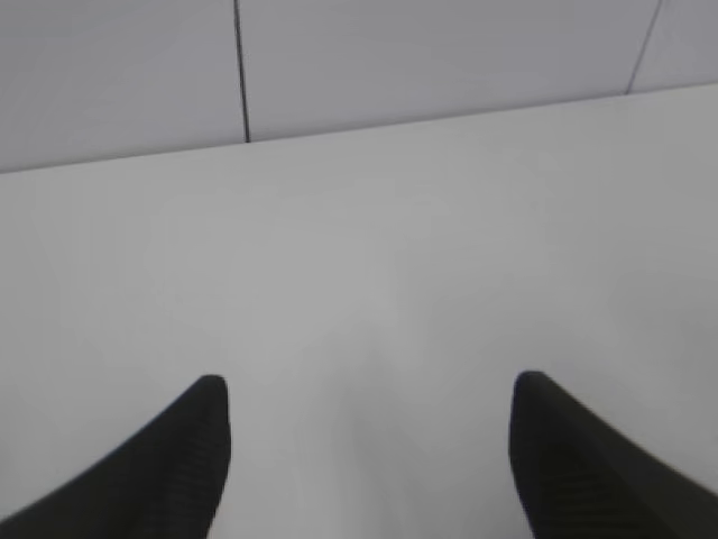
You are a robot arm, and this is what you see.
Input: Where along the depth axis is the grey panelled wall located at (449, 57), counting from the camera? A rough figure will do. Say it as you would aloud.
Output: twenty inches
Input: Camera distance of point (444, 517)? A rough figure will do. Say it as you would aloud.
Output: nine inches
Input: Is point (576, 304) more in the foreground than point (49, 421)? (Y/N)
Output: N
Input: Which has more distance from the camera: point (224, 364) or point (270, 465)?
Output: point (224, 364)
Input: Point (159, 513) and point (349, 313): which of them is farther from the lens?
Output: point (349, 313)
Input: Say how far the grey panelled wall located at (449, 57) is from point (49, 421). A rough figure will do. Say it as you would aloud.
Output: sixteen inches
